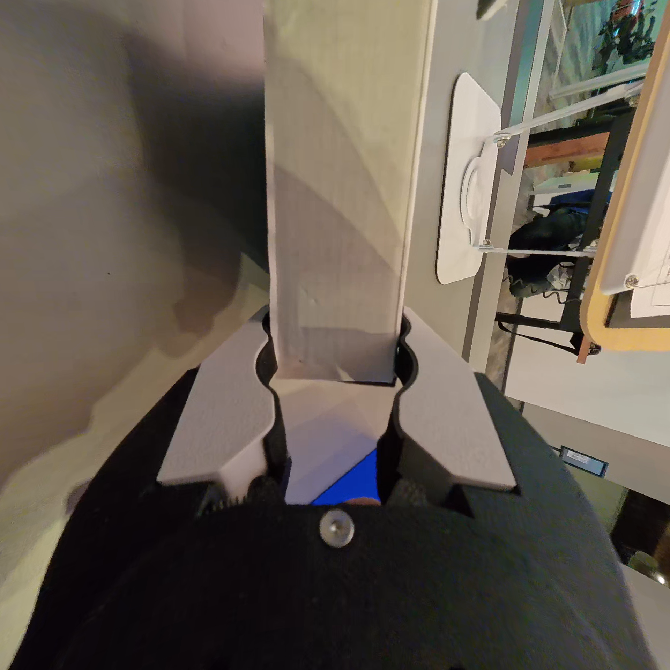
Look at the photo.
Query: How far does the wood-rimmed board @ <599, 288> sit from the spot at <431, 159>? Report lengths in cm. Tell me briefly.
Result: That's roughly 21.4 cm.
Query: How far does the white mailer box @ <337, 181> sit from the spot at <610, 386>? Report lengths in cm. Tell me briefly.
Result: That's roughly 510.2 cm.
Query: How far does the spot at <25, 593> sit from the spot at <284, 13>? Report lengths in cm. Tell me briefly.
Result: That's roughly 24.5 cm.
